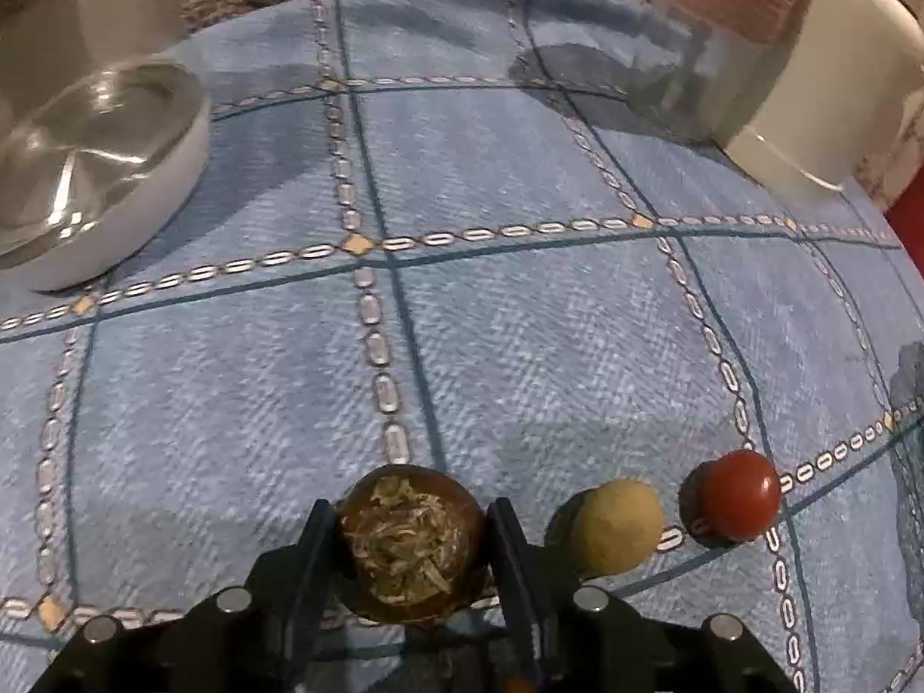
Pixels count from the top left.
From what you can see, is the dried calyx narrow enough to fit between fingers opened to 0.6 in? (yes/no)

No.

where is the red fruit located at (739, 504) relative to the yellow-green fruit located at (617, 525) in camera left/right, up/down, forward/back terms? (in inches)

right: 1.9, up: 0.0, forward: 0.1

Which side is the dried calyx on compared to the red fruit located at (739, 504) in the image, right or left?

left

